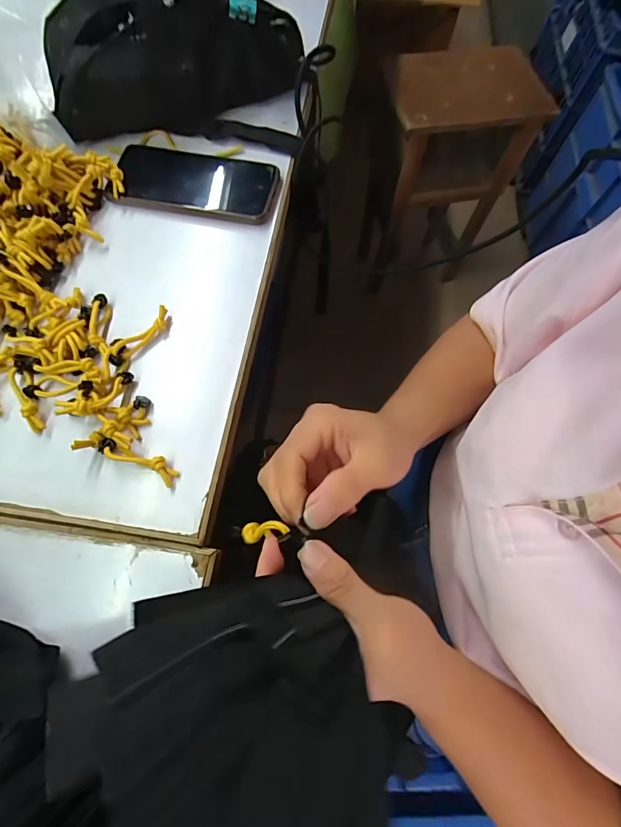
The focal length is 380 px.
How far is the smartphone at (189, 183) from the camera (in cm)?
37.7
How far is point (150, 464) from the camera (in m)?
0.268
